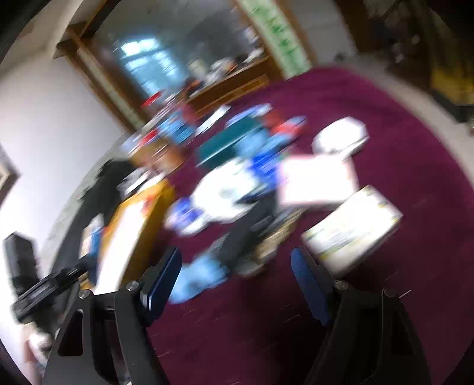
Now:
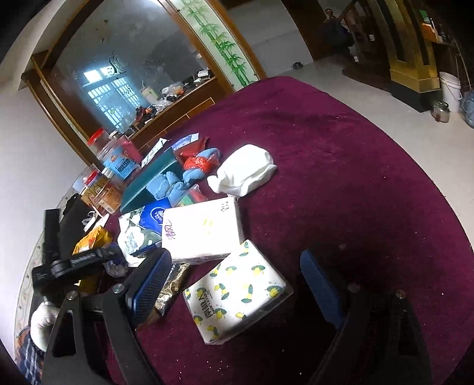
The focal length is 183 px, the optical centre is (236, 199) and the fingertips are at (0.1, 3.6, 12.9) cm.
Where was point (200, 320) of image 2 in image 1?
[328, 254]
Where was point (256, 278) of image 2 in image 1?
[381, 210]
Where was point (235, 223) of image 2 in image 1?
[348, 176]
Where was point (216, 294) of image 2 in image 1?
[344, 230]
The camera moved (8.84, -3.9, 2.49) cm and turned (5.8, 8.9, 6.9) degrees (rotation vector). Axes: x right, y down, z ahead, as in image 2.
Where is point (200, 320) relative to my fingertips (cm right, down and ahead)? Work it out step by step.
In image 1: (328, 254)
Lens distortion: too large to triangulate
Depth by eye ≈ 11.1 cm
Right of the camera ≈ -2.6 cm
Down from the camera ≈ 8.9 cm
Offset = (right, down, depth) − fingertips = (-2.6, 8.9, 11.1) − (0.1, 3.6, 12.9) = (-2.7, 5.3, -1.8) cm
Between the fingers? no
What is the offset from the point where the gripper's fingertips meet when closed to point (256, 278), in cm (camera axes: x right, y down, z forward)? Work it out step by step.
In image 1: (381, 210)
Lens distortion: too large to triangulate
Depth by eye ≈ 11.4 cm
Right of the camera ≈ 1.3 cm
Down from the camera ≈ 5.3 cm
Offset = (right, down, depth) − fingertips = (1.3, 5.3, 11.4) − (0.1, 3.6, 12.9) = (1.2, 1.7, -1.5) cm
Between the fingers? maybe
